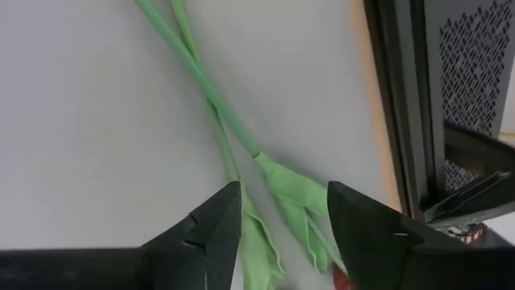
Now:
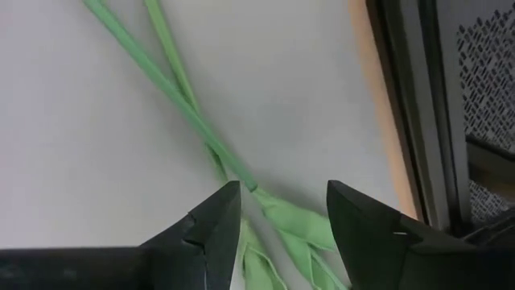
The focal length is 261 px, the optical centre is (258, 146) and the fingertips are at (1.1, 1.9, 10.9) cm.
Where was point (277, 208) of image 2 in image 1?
[277, 173]
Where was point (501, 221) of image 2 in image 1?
[471, 188]
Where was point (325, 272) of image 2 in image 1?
[318, 238]
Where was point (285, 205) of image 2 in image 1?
[284, 171]
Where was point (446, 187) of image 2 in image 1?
[425, 162]
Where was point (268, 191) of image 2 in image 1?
[270, 157]
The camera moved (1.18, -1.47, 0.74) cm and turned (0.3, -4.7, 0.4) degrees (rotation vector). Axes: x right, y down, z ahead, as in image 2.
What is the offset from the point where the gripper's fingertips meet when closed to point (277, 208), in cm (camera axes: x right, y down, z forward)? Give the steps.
Same point in image 1: (277, 173)
Lens distortion: small
Without the rotation = (277, 173) rotated by (-0.3, 4.7, -0.4) degrees = (299, 174)
Parallax in y = 174 - 208 = -34 px
Pixels from centre = 174 - 146 = 28 px
Depth = (focal length × move down - pixels from centre × move ahead) / parallax = (261 × (-1.47) - 28 × 0.74) / (-34) = (-383.67 - 20.72) / (-34) = -404.39 / (-34) = 11.9 cm
Right of the camera = (x - centre x) × depth / focal length = (277 - 258) × 11.9 / 261 = 0.9 cm
Down from the camera = (y - centre y) × depth / focal length = (208 - 146) × 11.9 / 261 = 2.8 cm
Offset = (right, down, depth) - fingertips = (0.9, 2.8, 11.9) - (1.1, 1.9, 10.9) = (-0.2, 0.9, 1.0) cm
If I closed now, would that point be between the fingertips? maybe
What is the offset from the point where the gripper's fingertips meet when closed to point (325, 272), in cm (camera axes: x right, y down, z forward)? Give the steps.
Same point in image 1: (318, 238)
Lens distortion: small
Without the rotation = (318, 238) rotated by (-0.3, 4.7, -0.4) degrees = (342, 241)
Parallax in y = 241 - 272 = -31 px
Pixels from centre = 241 - 146 = 95 px
Depth = (focal length × move down - pixels from centre × move ahead) / parallax = (261 × (-1.47) - 95 × 0.74) / (-31) = (-383.67 - 70.3) / (-31) = -453.97 / (-31) = 14.6 cm
Right of the camera = (x - centre x) × depth / focal length = (325 - 258) × 14.6 / 261 = 3.7 cm
Down from the camera = (y - centre y) × depth / focal length = (272 - 146) × 14.6 / 261 = 7.0 cm
Offset = (right, down, depth) - fingertips = (3.7, 7.0, 14.6) - (1.1, 1.9, 10.9) = (2.6, 5.1, 3.7) cm
If I closed now, would that point be between the fingertips? no
